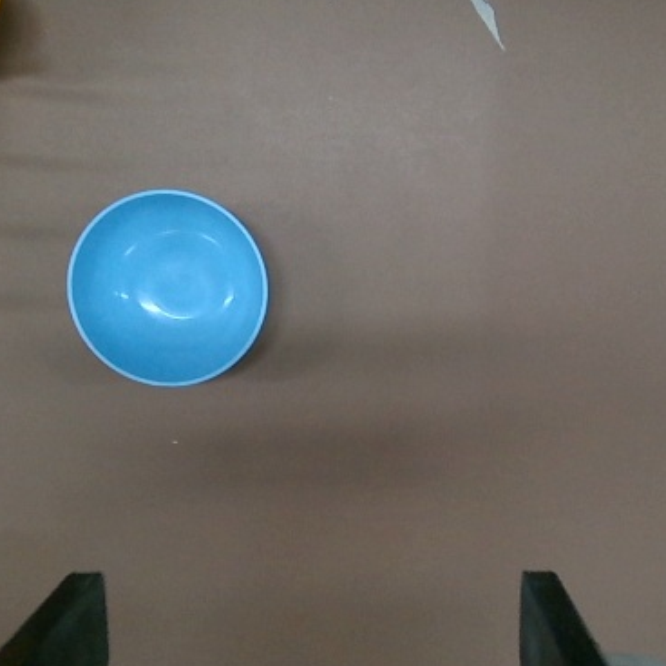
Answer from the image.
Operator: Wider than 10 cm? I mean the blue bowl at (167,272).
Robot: yes
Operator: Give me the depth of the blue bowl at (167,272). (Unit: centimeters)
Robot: 51.5 cm
